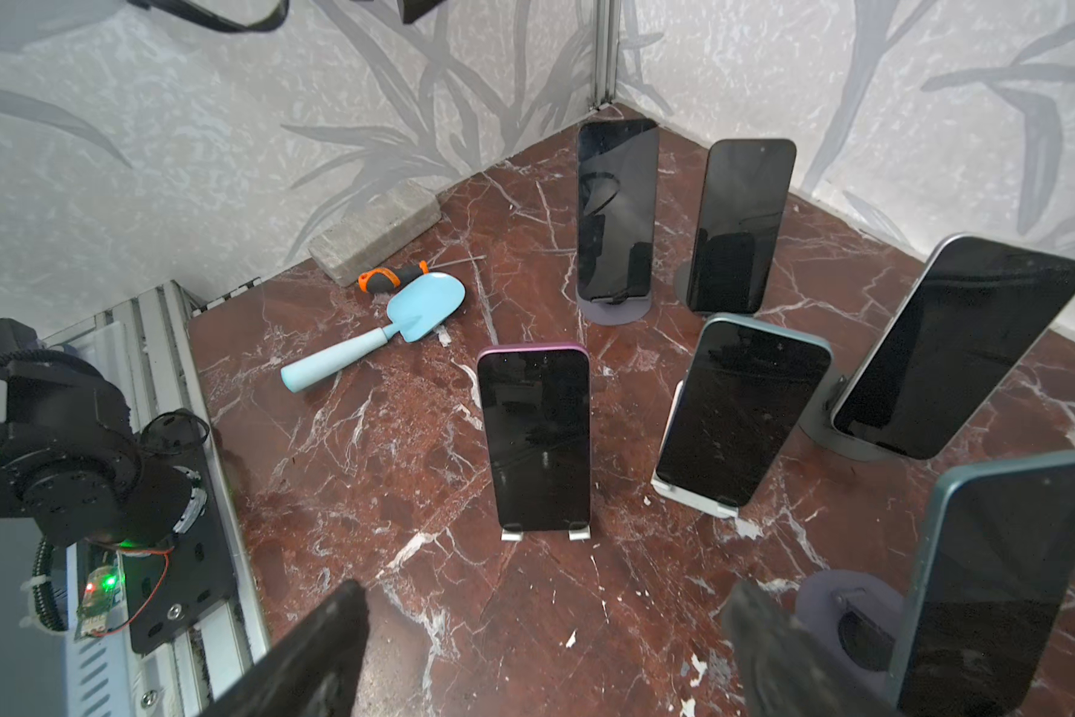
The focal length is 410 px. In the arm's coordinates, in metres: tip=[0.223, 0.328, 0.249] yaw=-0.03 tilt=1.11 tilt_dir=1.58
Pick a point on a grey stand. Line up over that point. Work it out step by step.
Grey stand: pixel (849, 608)
Where the gripper would land: (568, 659)
Error right in the picture ≈ 0.195 m
Error up in the picture ≈ 0.024 m
Picture right, in the arm's axes = (cos(yaw), sin(yaw)) = (cos(-0.03), sin(-0.03)) = (1.000, -0.030)
Picture up, in the arm's axes = (-sin(yaw), cos(yaw)) = (0.030, 1.000)
Move = error right · picture right + error up · picture up = 0.195 · (1.000, -0.030) + 0.024 · (0.030, 1.000) = (0.196, 0.018) m
Target = tip + move = (0.223, 0.328) + (0.196, 0.018) = (0.419, 0.346) m
Length of the move = √(0.196² + 0.018²) = 0.197 m
Already lined up (within 0.02 m)? 0.197 ≥ 0.02, so no
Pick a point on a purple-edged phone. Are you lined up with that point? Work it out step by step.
Purple-edged phone: pixel (535, 379)
Where the gripper would land: (568, 659)
Error right in the picture ≈ -0.011 m
Error up in the picture ≈ 0.130 m
Picture right, in the arm's axes = (cos(yaw), sin(yaw)) = (cos(-0.03), sin(-0.03)) = (1.000, -0.030)
Picture up, in the arm's axes = (-sin(yaw), cos(yaw)) = (0.030, 1.000)
Move = error right · picture right + error up · picture up = -0.011 · (1.000, -0.030) + 0.130 · (0.030, 1.000) = (-0.007, 0.130) m
Target = tip + move = (0.223, 0.328) + (-0.007, 0.130) = (0.216, 0.458) m
Length of the move = √((-0.007)² + 0.130²) = 0.130 m
Lined up (within 0.02 m)? 0.130 ≥ 0.02, so no
